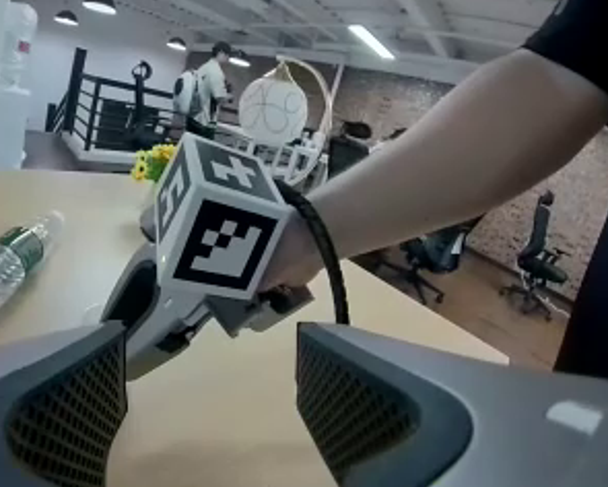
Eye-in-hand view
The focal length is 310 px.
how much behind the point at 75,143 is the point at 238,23 164.0 cm.
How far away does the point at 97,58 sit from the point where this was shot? 376.8 cm.
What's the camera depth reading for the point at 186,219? 15.0 cm.
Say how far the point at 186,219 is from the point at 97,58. 571.7 cm.
